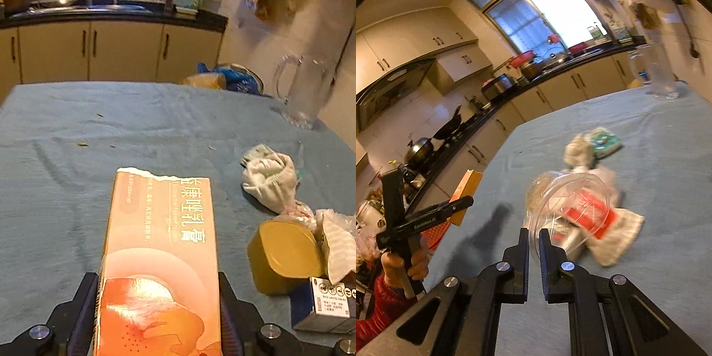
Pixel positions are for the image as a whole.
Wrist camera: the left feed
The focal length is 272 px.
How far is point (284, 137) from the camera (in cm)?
43.6
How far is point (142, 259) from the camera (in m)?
0.112
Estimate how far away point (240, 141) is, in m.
0.393
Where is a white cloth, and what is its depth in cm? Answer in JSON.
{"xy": [269, 179], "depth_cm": 27.7}
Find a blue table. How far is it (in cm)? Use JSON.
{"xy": [34, 233], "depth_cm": 22.0}
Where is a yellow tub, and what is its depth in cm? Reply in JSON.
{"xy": [285, 262], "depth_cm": 20.2}
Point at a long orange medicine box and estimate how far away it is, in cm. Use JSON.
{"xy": [159, 276], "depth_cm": 10.7}
